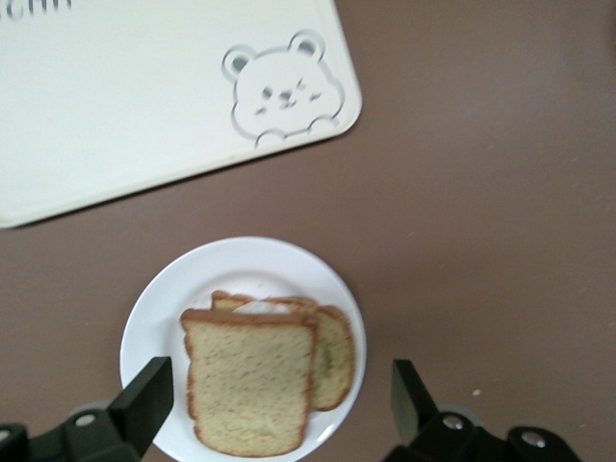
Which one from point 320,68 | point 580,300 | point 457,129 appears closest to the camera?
point 320,68

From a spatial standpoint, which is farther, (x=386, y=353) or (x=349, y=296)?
(x=386, y=353)

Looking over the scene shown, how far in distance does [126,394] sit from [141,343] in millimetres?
243

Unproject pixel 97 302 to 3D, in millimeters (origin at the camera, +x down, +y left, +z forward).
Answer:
(68, 205, 357)

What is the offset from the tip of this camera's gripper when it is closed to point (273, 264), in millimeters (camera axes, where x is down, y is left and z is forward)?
(-29, 24, 195)

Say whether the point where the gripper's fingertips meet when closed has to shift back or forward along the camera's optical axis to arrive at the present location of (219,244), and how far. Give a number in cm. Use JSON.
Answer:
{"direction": "forward", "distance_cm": 18.1}

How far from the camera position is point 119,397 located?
0.385 feet

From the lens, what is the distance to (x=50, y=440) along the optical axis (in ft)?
0.337

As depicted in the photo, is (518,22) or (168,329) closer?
(168,329)

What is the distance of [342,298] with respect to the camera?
0.362 meters

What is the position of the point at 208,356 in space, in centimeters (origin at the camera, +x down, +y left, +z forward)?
(10.5, 8.6, 31.3)

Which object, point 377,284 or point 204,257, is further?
point 377,284

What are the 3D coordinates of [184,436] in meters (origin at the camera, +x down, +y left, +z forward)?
(0.191, 0.118, 0.346)

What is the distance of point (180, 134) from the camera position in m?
0.362

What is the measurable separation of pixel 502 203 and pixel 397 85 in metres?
0.177

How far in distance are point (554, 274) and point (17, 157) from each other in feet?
1.885

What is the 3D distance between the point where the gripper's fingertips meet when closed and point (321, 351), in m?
0.194

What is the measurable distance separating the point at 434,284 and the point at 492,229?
9.1cm

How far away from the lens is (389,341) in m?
0.401

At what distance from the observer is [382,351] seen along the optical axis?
1.314ft

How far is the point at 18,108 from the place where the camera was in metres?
0.342

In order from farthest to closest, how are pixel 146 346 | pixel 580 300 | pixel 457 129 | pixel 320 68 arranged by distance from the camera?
pixel 580 300 → pixel 457 129 → pixel 320 68 → pixel 146 346

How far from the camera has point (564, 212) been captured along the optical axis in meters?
0.429

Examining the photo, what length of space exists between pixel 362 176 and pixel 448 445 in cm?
32.0

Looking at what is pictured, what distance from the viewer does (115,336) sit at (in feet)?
1.179

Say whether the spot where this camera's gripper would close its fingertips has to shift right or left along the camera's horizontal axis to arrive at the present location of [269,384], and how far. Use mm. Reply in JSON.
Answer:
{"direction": "left", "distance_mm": 24}

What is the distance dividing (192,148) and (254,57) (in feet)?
0.365
